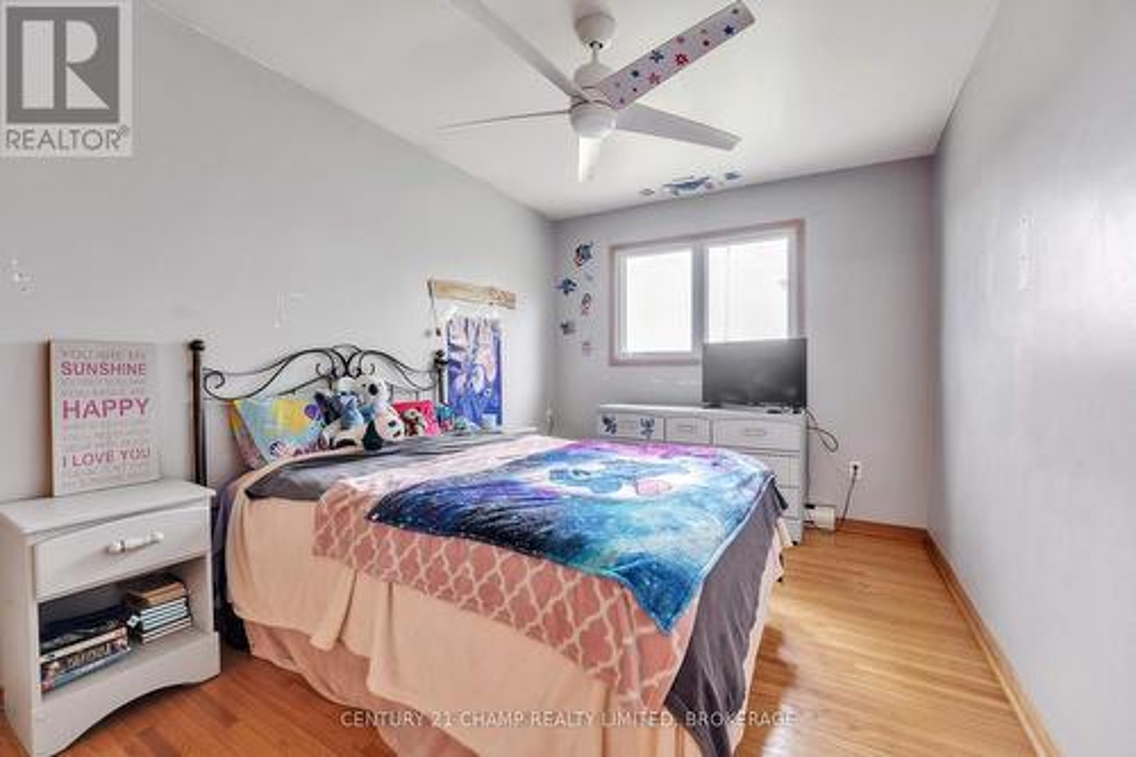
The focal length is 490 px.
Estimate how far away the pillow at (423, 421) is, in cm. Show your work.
Endpoints: (392, 403), (441, 432)
Real span ≈ 31.8 cm
Span in pixels = √((441 - 392)² + (432 - 403)²) = 57 px
Depth = focal length · real span / span in pixels = 490 · 31.8 / 57 = 273.4 cm
